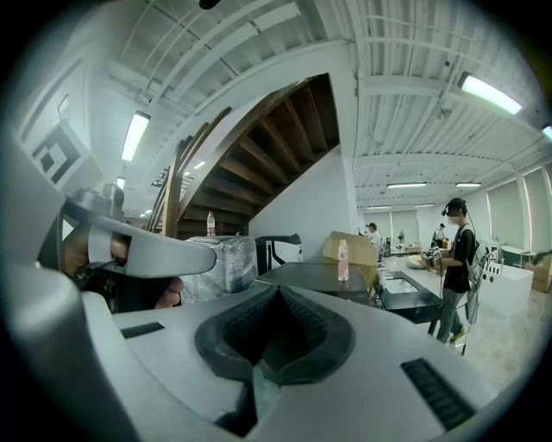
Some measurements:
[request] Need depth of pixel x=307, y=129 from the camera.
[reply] Around 143.8cm.
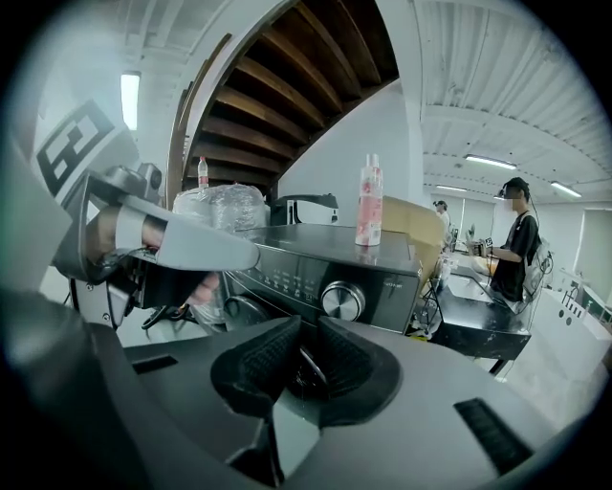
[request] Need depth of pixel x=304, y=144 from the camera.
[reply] Around 158.1cm.
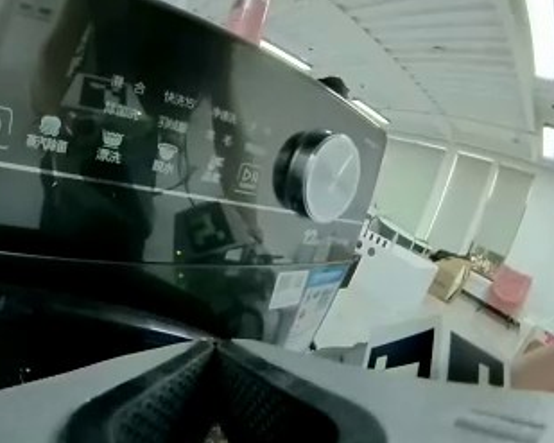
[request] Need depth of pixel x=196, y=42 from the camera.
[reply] Around 11.5cm.
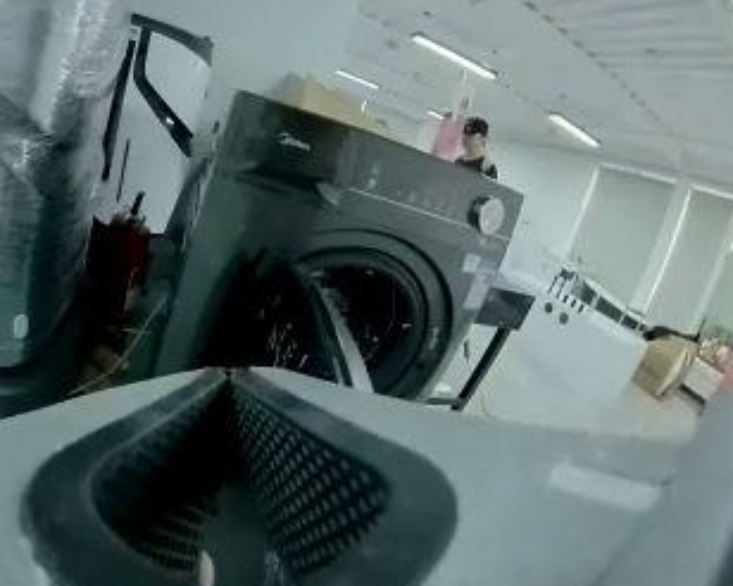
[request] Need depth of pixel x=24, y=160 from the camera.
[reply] Around 34.9cm.
